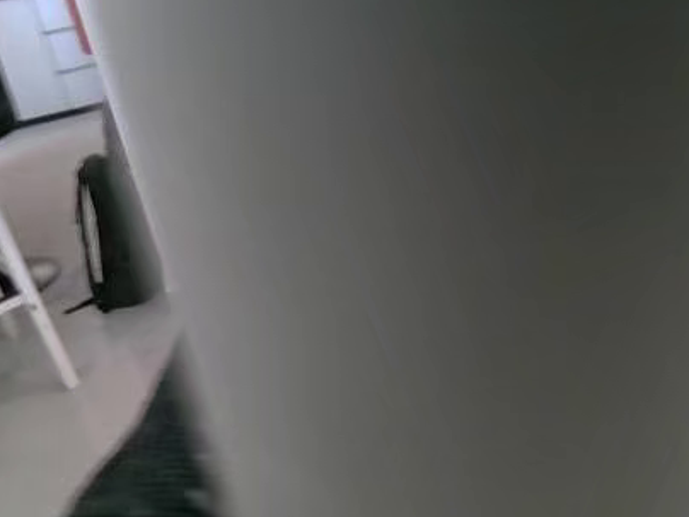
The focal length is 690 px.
the leg at (486, 272) z distance from camera (centimeters) = 10
